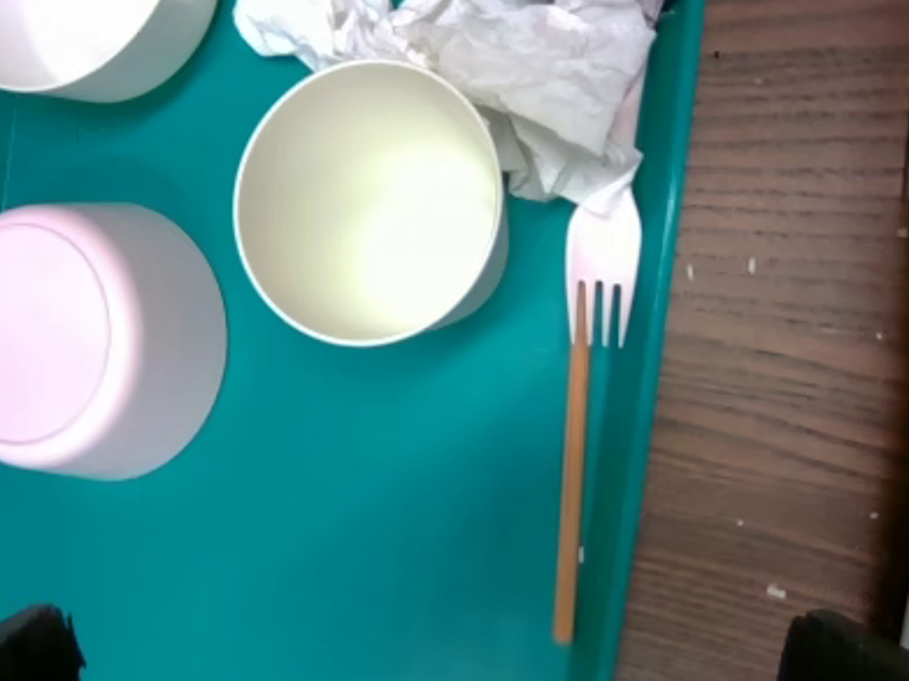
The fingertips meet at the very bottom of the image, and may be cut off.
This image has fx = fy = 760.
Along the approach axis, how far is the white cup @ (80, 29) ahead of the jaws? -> 28.0 centimeters.
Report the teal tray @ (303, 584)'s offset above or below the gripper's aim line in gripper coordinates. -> Down: 12.8 centimeters.
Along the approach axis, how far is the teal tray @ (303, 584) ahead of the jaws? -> 16.4 centimeters.
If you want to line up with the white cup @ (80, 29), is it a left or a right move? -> Left.
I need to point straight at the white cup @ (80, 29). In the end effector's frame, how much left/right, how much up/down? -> Left: 15.1 centimeters and up: 7.2 centimeters.
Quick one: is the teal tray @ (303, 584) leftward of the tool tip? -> Yes.
